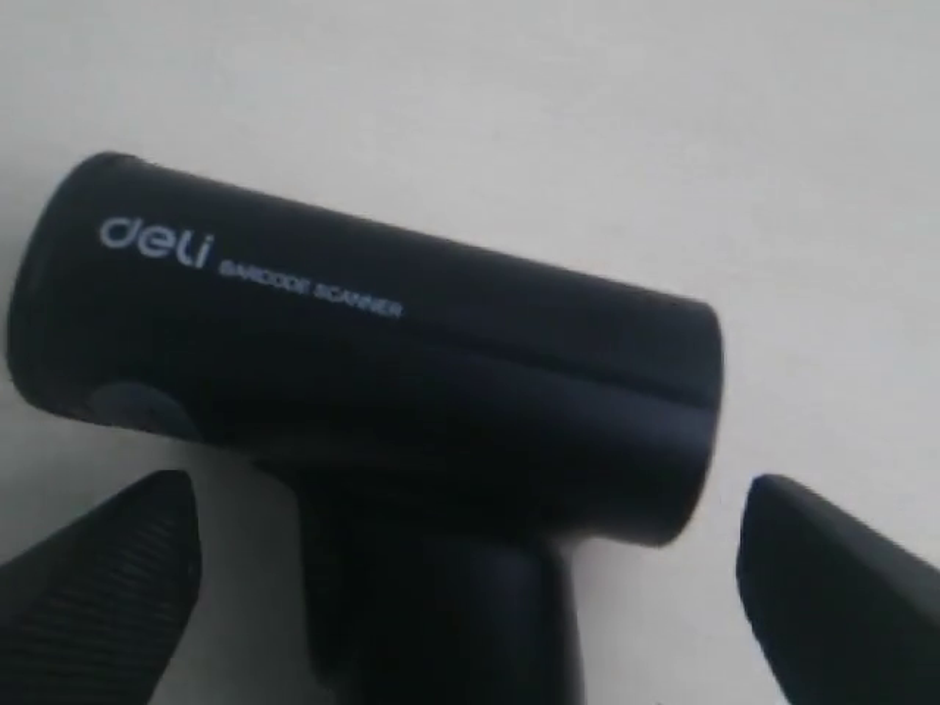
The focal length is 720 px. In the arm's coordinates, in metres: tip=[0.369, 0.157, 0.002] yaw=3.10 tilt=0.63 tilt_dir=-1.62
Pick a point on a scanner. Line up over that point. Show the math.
Scanner: pixel (369, 354)
Going straight down, the gripper lands at: (464, 515)
Error right in the picture: about -0.014 m
Error up in the picture: about 0.018 m
Picture right, in the arm's axes = (cos(yaw), sin(yaw)) = (cos(3.10), sin(3.10)) = (-0.999, 0.042)
Picture up, in the arm's axes = (-sin(yaw), cos(yaw)) = (-0.042, -0.999)
Move = error right * picture right + error up * picture up = -0.014 * (-0.999, 0.042) + 0.018 * (-0.042, -0.999) = (0.013, -0.019) m
New position = tip + move = (0.369, 0.157) + (0.013, -0.019) = (0.382, 0.138) m
Distance to move = sqrt(0.013^2 + (-0.019)^2) = 0.023 m
Lined up already (within 0.02 m)? 0.023 >= 0.02, so no
